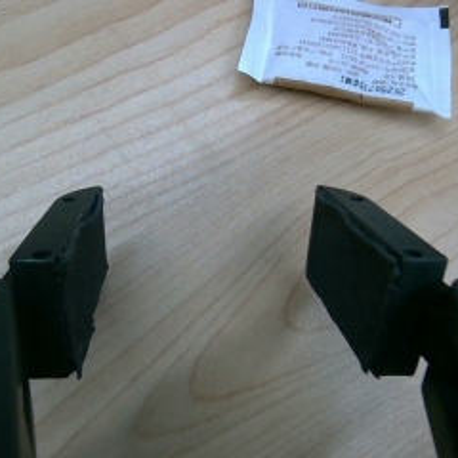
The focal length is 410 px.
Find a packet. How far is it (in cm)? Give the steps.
Pixel: (357, 52)
Endpoints: (246, 49), (449, 62)
Apparent span = √((449 - 246)² + (62 - 49)²) = 203 px
Physical span ≈ 6.7 cm
Depth = focal length × physical span / apparent span = 410 × 6.7 / 203 = 13.5 cm
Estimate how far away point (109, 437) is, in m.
0.093
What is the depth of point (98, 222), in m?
0.089
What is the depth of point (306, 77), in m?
0.128
